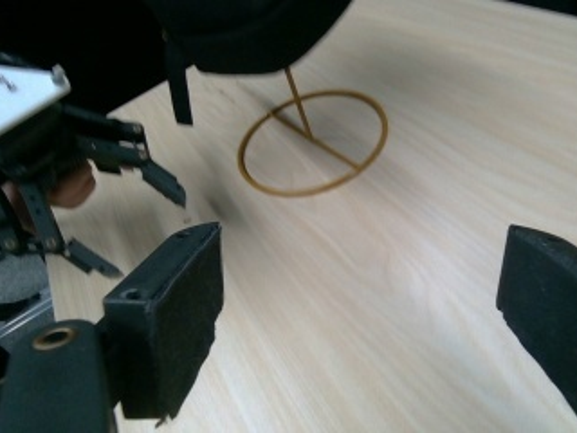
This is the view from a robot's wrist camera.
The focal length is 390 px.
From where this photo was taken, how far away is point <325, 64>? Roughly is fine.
~50 centimetres.
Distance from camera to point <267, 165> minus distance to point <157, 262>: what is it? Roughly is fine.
~33 centimetres.
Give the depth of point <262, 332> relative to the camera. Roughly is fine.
~29 centimetres.
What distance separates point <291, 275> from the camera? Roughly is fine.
~31 centimetres.
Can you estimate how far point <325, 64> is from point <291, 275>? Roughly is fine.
~31 centimetres.
